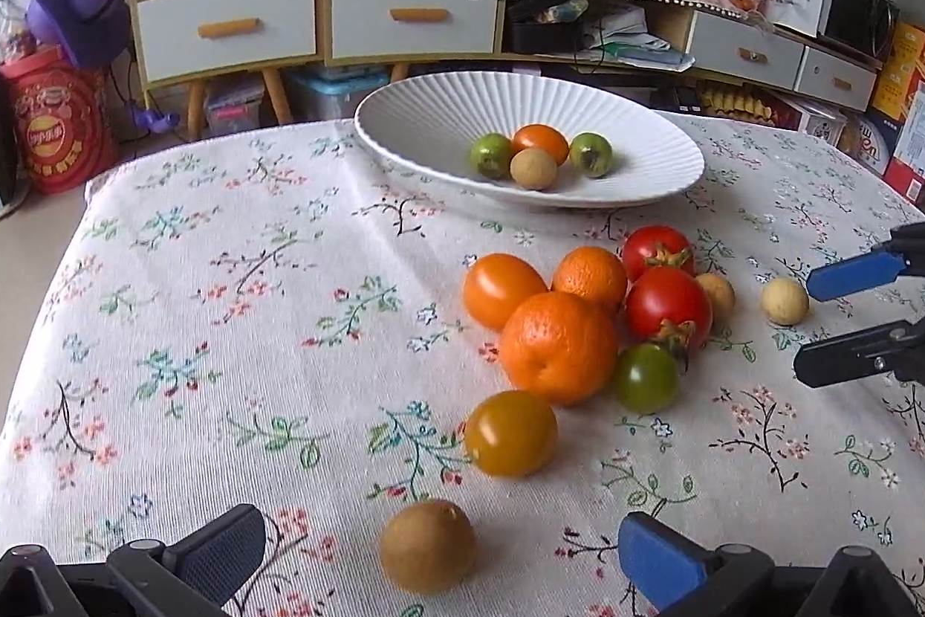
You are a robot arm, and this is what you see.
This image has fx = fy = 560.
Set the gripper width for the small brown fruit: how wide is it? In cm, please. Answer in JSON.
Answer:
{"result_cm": 3}
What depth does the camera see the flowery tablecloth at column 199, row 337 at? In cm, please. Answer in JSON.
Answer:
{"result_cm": 22}
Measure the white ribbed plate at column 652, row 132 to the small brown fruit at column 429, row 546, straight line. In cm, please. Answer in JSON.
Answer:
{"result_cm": 31}
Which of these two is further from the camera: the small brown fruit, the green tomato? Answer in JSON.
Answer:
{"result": "green tomato"}
